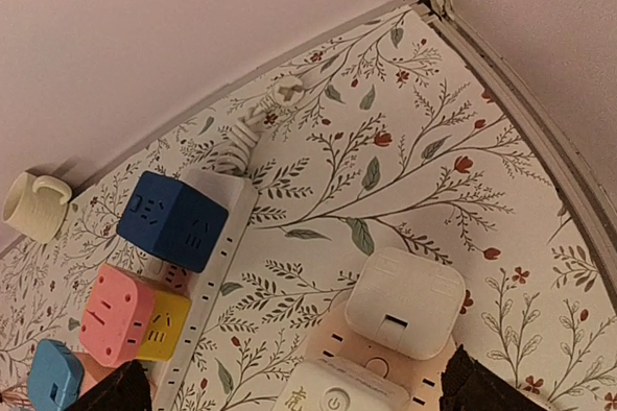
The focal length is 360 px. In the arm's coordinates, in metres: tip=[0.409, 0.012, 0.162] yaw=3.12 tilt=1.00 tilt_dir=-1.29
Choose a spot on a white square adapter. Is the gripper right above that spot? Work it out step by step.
White square adapter: at (407, 297)
Where the gripper would land: (364, 377)
Offset right in the picture ≈ 0.021 m
Offset up in the picture ≈ 0.043 m
Picture right, in the arm's axes = (cos(yaw), sin(yaw)) = (cos(3.12), sin(3.12)) = (-1.000, 0.022)
Picture up, in the arm's axes = (-sin(yaw), cos(yaw)) = (-0.022, -1.000)
Move = offset right × picture right + offset up × picture up = 0.021 × (-1.000, 0.022) + 0.043 × (-0.022, -1.000) = (-0.022, -0.043) m
Goal = tip + move = (0.409, 0.012) + (-0.022, -0.043) = (0.387, -0.031) m
Distance to move = √((-0.022)² + (-0.043)²) = 0.048 m
Lined up (within 0.02 m)? 0.048 ≥ 0.02, so no
